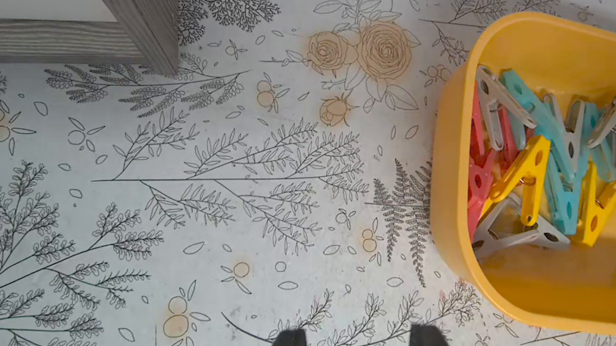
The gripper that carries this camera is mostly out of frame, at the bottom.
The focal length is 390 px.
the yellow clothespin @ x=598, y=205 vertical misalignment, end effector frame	8.7 centimetres down
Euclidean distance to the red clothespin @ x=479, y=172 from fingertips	17.6 centimetres
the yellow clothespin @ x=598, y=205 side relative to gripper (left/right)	Right
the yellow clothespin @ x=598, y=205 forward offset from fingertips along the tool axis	15.8 centimetres
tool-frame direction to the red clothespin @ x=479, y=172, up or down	Down
